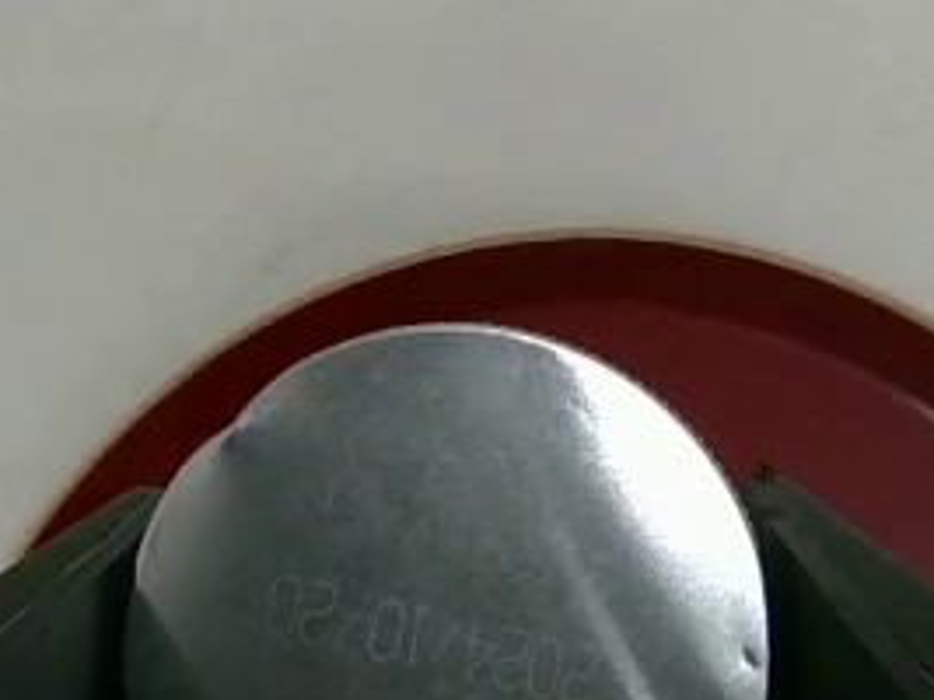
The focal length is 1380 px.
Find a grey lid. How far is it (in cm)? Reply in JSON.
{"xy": [449, 659], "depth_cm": 11.3}
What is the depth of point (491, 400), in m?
0.121
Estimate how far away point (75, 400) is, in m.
0.369
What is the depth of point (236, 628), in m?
0.116
